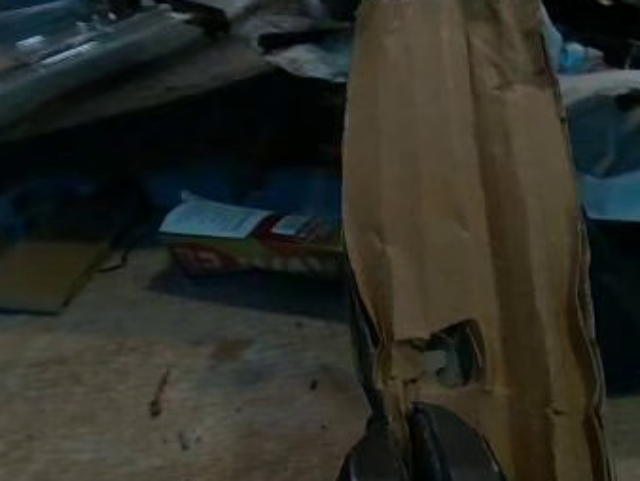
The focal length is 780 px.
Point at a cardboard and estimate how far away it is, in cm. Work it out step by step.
Location: (464, 228)
Edge pixels: (375, 360), (592, 325)
Size in the image = sqrt((592 - 375)**2 + (360 - 325)**2) = 220 px
Physical size ~ 3.7 cm
Distance = focal length * physical size / size in the image = 780 * 3.7 / 220 = 13.1 cm
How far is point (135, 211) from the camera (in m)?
0.349
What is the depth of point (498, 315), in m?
0.129
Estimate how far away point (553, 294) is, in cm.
12.9
